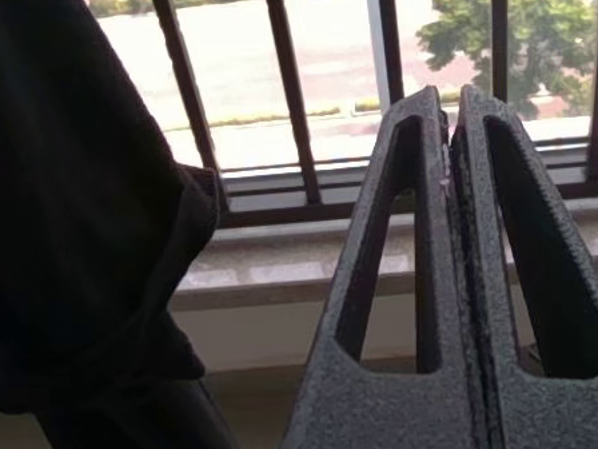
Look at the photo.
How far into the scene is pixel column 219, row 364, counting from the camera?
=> Close to 54.7 inches.
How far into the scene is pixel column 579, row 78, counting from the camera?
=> Close to 43.6 inches.
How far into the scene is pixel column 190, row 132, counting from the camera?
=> Close to 46.8 inches.
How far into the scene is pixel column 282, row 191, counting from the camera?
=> Close to 49.3 inches.
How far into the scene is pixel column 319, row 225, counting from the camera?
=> Close to 50.3 inches.
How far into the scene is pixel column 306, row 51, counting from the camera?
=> Close to 43.4 inches.
